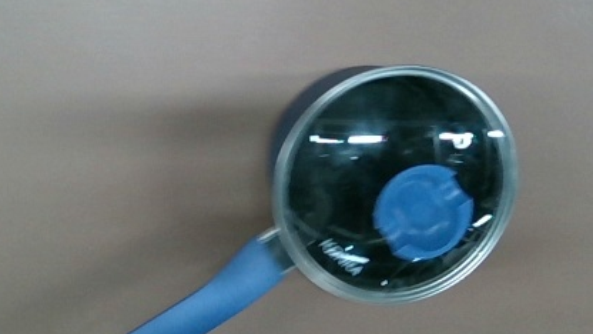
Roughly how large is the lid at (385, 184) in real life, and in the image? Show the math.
Physical size ~ 17.0 cm
Endpoints: (274, 184), (515, 184)
Apparent size = 515 - 274 = 241 px
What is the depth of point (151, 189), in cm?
44.3
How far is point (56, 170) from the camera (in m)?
0.428
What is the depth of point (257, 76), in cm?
43.2
